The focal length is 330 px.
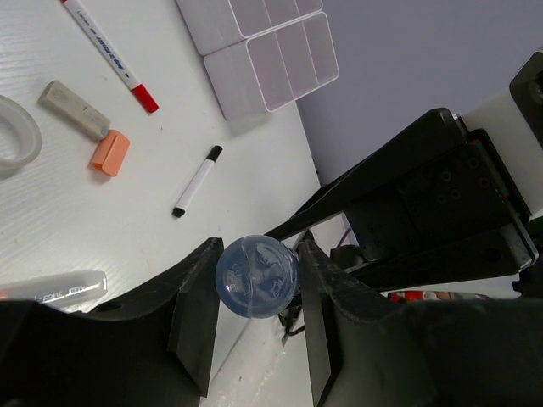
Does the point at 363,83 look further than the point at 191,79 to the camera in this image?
Yes

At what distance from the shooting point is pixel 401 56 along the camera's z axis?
638 mm

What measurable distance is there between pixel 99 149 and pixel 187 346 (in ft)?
0.856

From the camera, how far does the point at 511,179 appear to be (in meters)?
0.147

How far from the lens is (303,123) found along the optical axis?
2.568 feet

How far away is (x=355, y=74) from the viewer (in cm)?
68.5

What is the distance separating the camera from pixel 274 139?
0.597m

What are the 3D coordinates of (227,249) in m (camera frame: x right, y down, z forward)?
(-0.017, 0.016, 0.125)

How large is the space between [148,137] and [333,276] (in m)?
0.308

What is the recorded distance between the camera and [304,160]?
2.313ft

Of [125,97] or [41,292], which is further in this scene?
[125,97]

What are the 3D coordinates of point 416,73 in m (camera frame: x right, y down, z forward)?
(0.278, -0.263, 0.643)

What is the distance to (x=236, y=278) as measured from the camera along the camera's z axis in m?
0.122

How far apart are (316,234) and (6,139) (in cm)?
56.7

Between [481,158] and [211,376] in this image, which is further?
[211,376]

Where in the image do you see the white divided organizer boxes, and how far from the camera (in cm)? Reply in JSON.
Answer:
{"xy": [271, 64], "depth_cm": 44.5}

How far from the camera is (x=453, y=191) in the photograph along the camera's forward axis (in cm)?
15.5

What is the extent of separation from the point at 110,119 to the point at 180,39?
16.1cm
